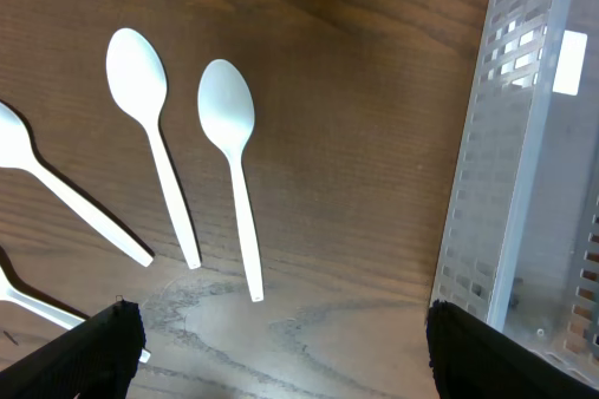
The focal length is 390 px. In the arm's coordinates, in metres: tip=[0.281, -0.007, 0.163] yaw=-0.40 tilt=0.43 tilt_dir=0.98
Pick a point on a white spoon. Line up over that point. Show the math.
White spoon: pixel (137, 79)
Where the gripper would land: (256, 226)
Offset right in the picture ≈ -0.081 m
Offset up in the picture ≈ 0.100 m
Picture right, in the arm's axes = (cos(yaw), sin(yaw)) = (cos(-0.40), sin(-0.40)) = (0.921, -0.389)
Picture up, in the arm's axes = (-sin(yaw), cos(yaw)) = (0.389, 0.921)
Move = offset right × picture right + offset up × picture up = -0.081 × (0.921, -0.389) + 0.100 × (0.389, 0.921) = (-0.036, 0.124) m
Goal = tip + move = (0.281, -0.007) + (-0.036, 0.124) = (0.245, 0.117) m
Length of the move = √((-0.036)² + 0.124²) = 0.129 m
Lined up to begin with (within 0.02 m)? 0.129 ≥ 0.02, so no
